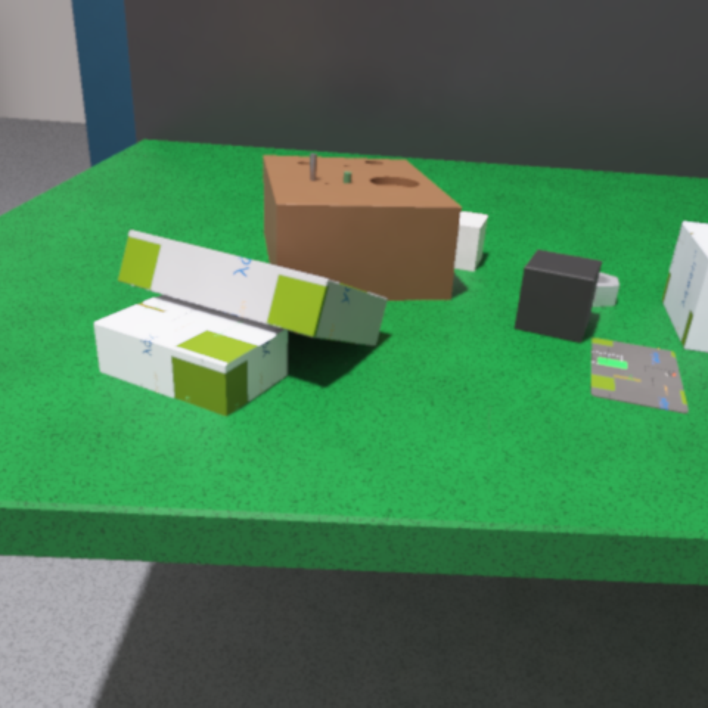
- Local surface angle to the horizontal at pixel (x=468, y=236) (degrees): 90
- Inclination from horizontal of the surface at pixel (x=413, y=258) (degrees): 90
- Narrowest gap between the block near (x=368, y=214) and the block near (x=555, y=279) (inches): 2.2
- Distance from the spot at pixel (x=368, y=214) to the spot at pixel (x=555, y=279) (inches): 5.3
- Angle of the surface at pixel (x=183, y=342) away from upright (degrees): 89
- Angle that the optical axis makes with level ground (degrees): 26
